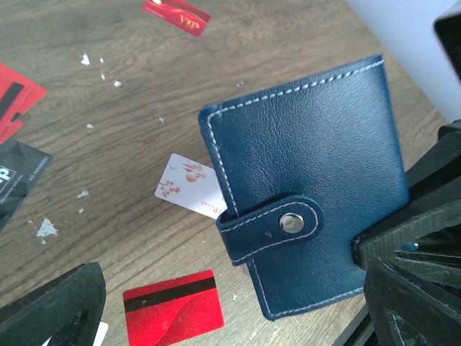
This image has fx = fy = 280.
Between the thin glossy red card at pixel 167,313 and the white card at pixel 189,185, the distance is 13 cm.
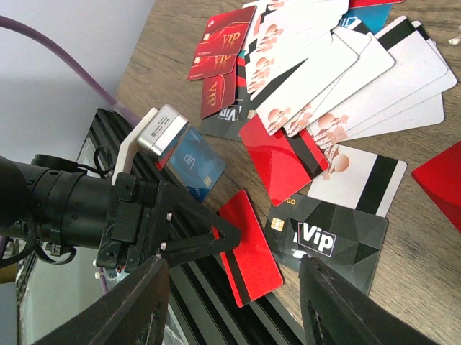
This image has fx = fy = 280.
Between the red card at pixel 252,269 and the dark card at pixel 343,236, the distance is 8 cm.
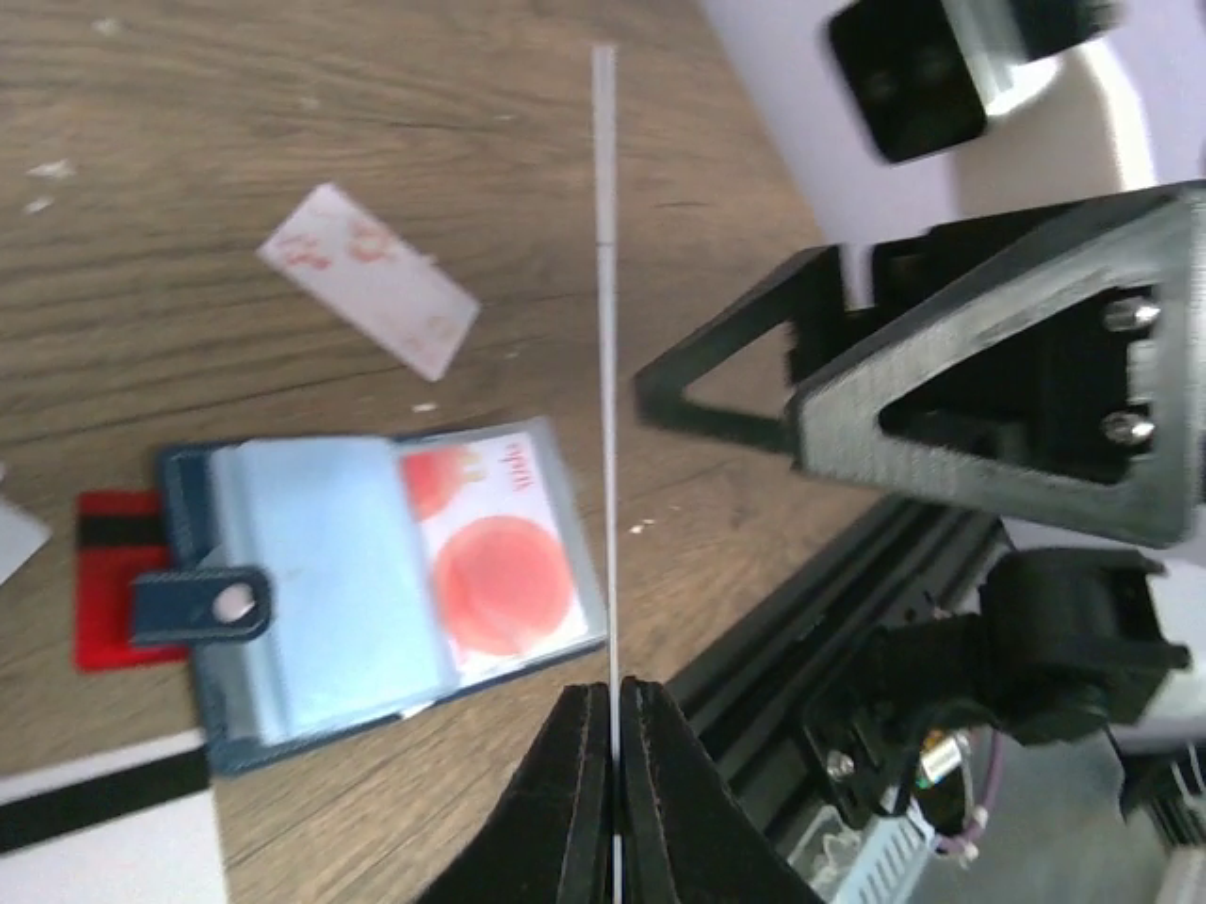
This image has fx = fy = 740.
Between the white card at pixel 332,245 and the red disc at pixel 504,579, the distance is 16 cm.
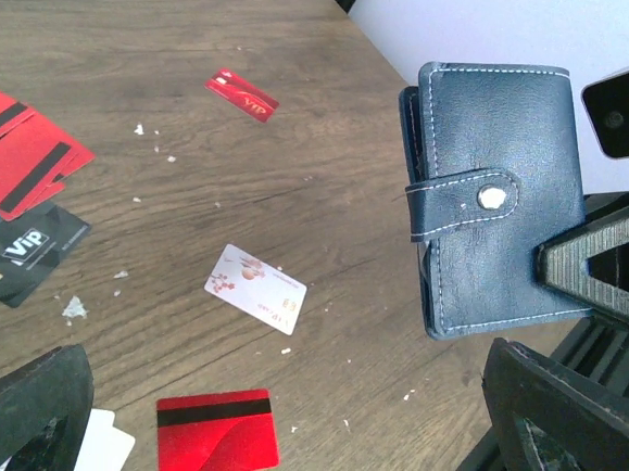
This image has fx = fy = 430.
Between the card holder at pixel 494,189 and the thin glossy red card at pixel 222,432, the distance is 25 cm.
